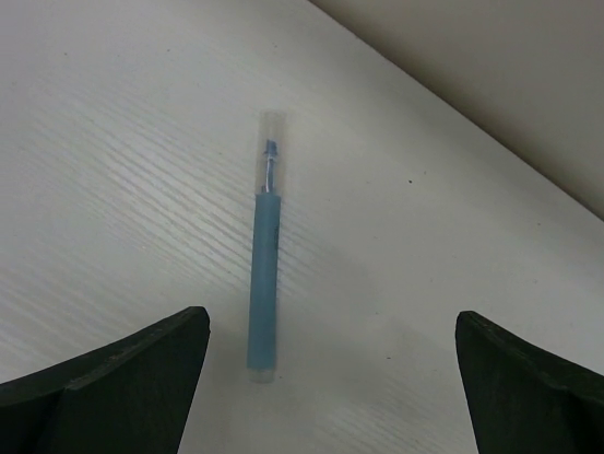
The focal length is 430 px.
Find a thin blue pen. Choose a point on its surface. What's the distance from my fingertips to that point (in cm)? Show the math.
Where the fingertips would meet: at (329, 318), depth: about 14.9 cm
Thin blue pen: at (268, 201), depth: about 18.9 cm
Forward = object depth - fingertip depth = 18.9 - 14.9 = 4.0 cm
Right of the fingertips: about -2.9 cm
Down from the fingertips: about -4.7 cm
Distance = sqrt(forward^2 + right^2 + down^2) = sqrt(4.0^2 + (-2.9)^2 + (-4.7)^2) = 6.8 cm
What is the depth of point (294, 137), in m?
0.193
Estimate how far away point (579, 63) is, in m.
0.161
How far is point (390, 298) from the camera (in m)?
0.200
